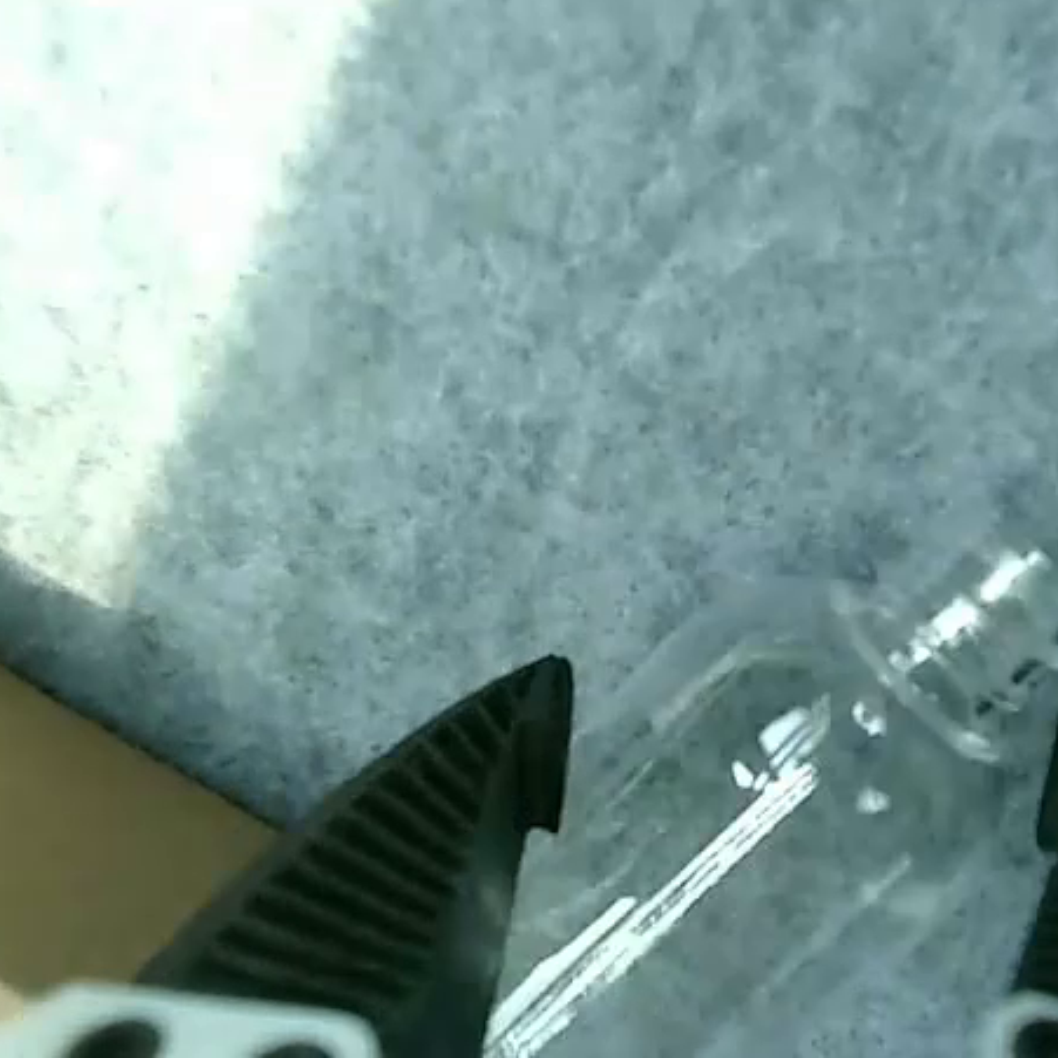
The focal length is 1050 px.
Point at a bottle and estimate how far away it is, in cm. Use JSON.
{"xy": [794, 798], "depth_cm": 14.2}
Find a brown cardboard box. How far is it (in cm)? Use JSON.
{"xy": [43, 852], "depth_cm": 12.6}
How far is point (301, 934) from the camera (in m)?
0.08
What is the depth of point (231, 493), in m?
0.14
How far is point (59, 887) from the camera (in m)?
0.12
